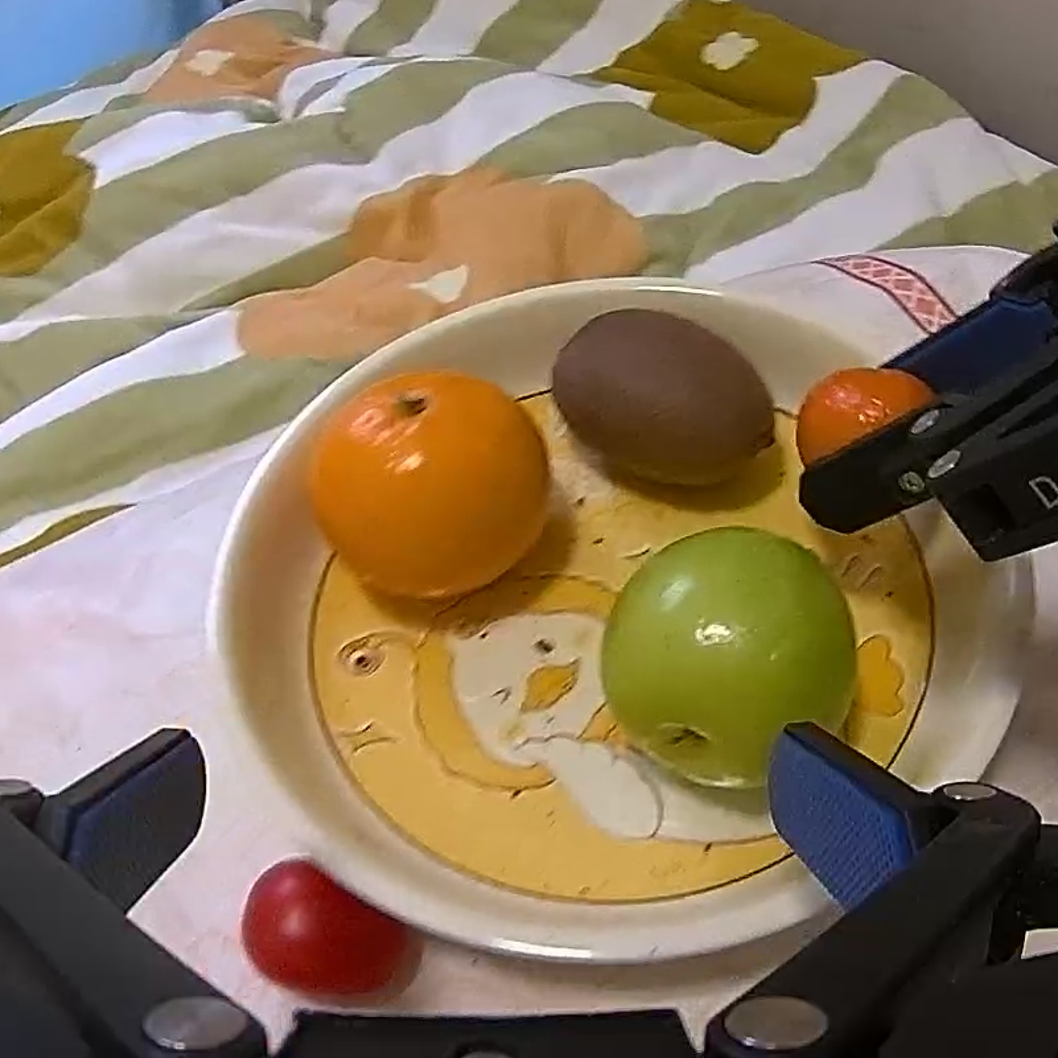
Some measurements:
[request] Horizontal centring check: should the green apple move left or right, with the camera held still?
[reply] left
[request] in this photo, which way does the cream plate seen at (272, 581) have to slide to end up at the green apple: right or left?
[reply] right
[request] Which way, left or right, should the green apple be dragged across the image to reach the orange seen at (425, 480)?
[reply] left
[request] Is the orange seen at (425, 480) less wide than 0.04 metres?
[reply] no
